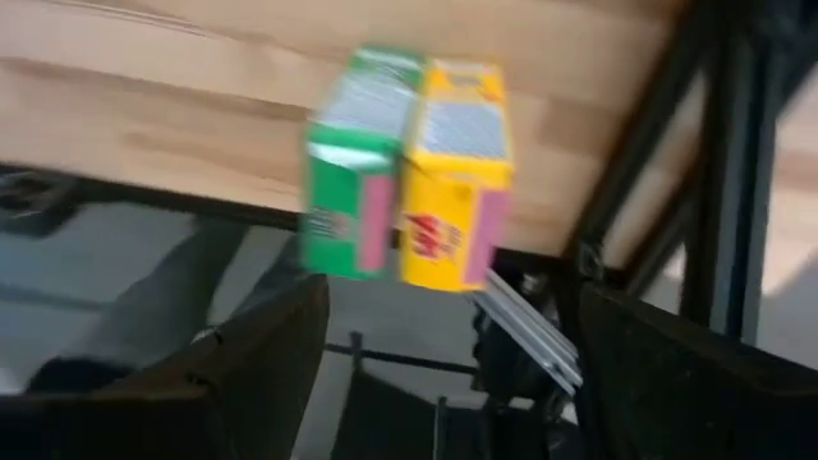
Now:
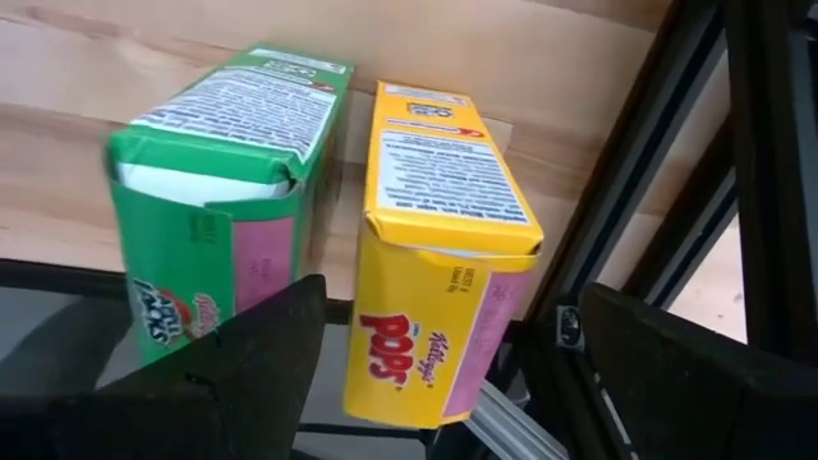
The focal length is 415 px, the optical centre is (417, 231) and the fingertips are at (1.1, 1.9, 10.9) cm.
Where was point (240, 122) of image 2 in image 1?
[362, 115]
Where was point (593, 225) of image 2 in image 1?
[614, 180]
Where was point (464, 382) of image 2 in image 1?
[474, 264]
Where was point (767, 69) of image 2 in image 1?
[725, 63]
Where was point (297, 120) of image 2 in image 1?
[392, 112]
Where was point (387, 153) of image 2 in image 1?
[428, 118]
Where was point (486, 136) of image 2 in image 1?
[501, 99]
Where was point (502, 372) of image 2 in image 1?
[539, 295]
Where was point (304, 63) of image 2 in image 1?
[394, 63]
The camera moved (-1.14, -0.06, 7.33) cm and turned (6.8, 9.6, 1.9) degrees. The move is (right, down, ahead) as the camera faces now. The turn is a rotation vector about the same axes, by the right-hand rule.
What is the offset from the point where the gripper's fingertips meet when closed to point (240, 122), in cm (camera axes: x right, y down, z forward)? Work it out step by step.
Same point in image 1: (362, 115)
Lens distortion: small
Corrected for the turn = (362, 115) rotated by (-6.8, -9.6, -1.9) degrees = (288, 166)
Parallax in x = 288 - 240 = 48 px
Pixels from centre = 288 - 417 = -129 px
Depth = (focal length * move right - pixels from centre * move ahead) / parallax = (415 * (-1.14) - (-129) * 7.33) / 48 = (-473.1 - (-945.57)) / 48 = 472.47 / 48 = 9.8 cm
Right of the camera = (x - centre x) * depth / focal length = (240 - 417) * 9.8 / 415 = -4.2 cm
Down from the camera = (y - centre y) * depth / focal length = (122 - 231) * 9.8 / 415 = -2.6 cm
From the fingertips = (right, down, depth) - fingertips = (-4.2, -2.6, 9.8) - (1.1, 1.9, 10.9) = (-5.3, -4.5, -1.1) cm
Between the fingers? no
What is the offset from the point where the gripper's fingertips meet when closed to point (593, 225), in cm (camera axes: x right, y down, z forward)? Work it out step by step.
Same point in image 1: (614, 180)
Lens distortion: small
Corrected for the turn = (614, 180) rotated by (-6.8, -9.6, -1.9) degrees = (532, 226)
Parallax in x = 532 - 593 = -61 px
Pixels from centre = 532 - 417 = 115 px
Depth = (focal length * move right - pixels from centre * move ahead) / parallax = (415 * (-1.14) - 115 * 7.33) / (-61) = (-473.1 - 842.95) / (-61) = -1316.05 / (-61) = 21.6 cm
Right of the camera = (x - centre x) * depth / focal length = (593 - 417) * 21.6 / 415 = 9.2 cm
Down from the camera = (y - centre y) * depth / focal length = (225 - 231) * 21.6 / 415 = -0.3 cm
From the fingertips = (right, down, depth) - fingertips = (9.2, -0.3, 21.6) - (1.1, 1.9, 10.9) = (8.1, -2.2, 10.7) cm
Between the fingers? no
